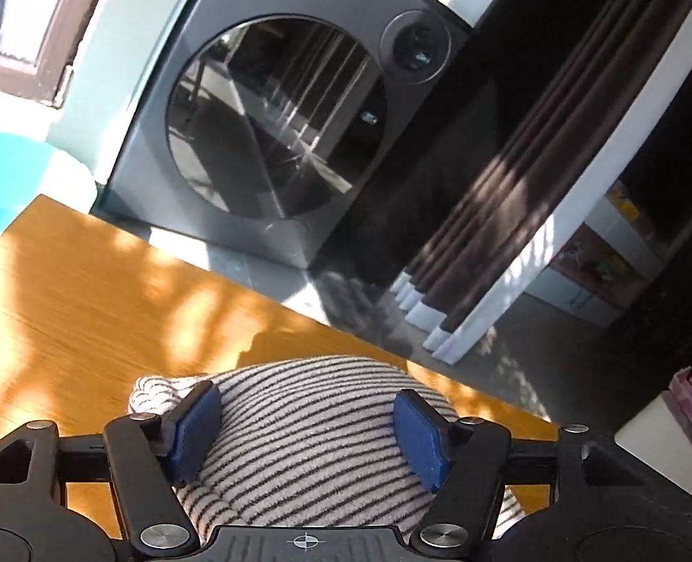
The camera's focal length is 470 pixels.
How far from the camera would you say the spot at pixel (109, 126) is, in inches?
37.2 inches
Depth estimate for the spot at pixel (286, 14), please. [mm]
867 millimeters
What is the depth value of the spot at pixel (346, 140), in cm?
113.7 centimeters
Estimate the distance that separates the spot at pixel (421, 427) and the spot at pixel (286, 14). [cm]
96.3 centimeters
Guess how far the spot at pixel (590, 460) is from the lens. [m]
0.087 meters
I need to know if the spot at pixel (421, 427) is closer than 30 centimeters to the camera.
Yes
